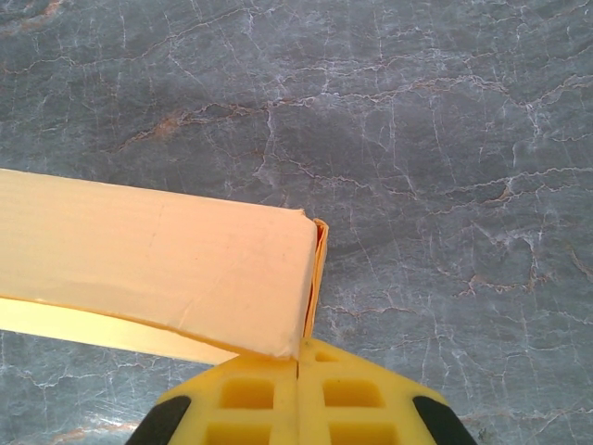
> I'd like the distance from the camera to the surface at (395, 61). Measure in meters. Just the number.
0.209
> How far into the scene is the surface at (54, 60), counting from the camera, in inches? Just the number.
8.8
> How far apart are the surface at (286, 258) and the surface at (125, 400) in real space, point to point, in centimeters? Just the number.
16.7
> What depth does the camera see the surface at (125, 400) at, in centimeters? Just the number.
19.7
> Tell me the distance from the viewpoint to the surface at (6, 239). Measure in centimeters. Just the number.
9.0
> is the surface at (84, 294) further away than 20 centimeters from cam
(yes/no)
No
